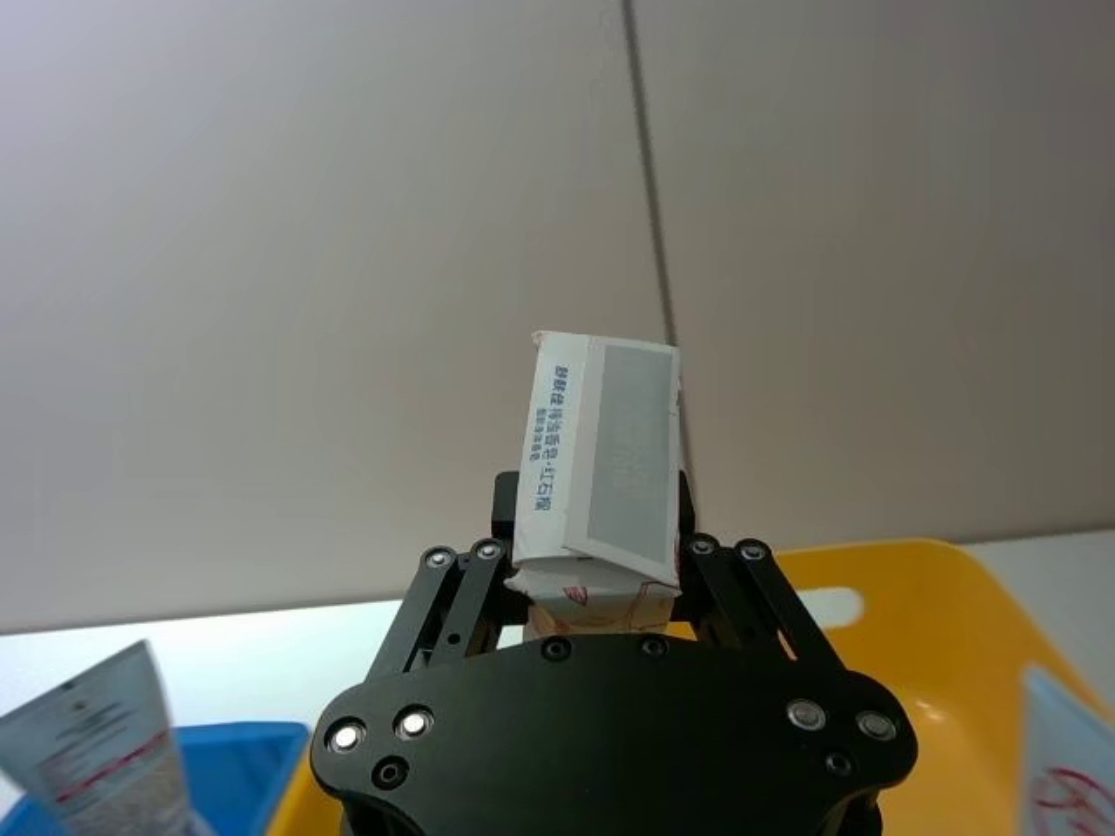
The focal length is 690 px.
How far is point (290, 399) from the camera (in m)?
0.527
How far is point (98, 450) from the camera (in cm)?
56.5
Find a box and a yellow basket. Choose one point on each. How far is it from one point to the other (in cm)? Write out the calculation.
Box: pixel (594, 558), depth ≈ 14.2 cm
Yellow basket: pixel (943, 636), depth ≈ 37.5 cm
Offset across the image ≈ 22.5 cm
Depth offset = 37.5 - 14.2 = 23.3 cm
Straight-line distance = √(offset across the image² + depth offset²) = √(22.5² + 23.3²) = 32.4 cm
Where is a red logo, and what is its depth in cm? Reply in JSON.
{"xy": [1070, 802], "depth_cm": 21.8}
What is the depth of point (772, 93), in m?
0.409
